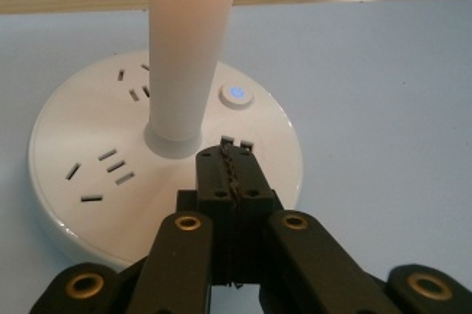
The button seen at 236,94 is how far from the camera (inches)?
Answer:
5.8 inches
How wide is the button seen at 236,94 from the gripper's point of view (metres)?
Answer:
0.015 metres
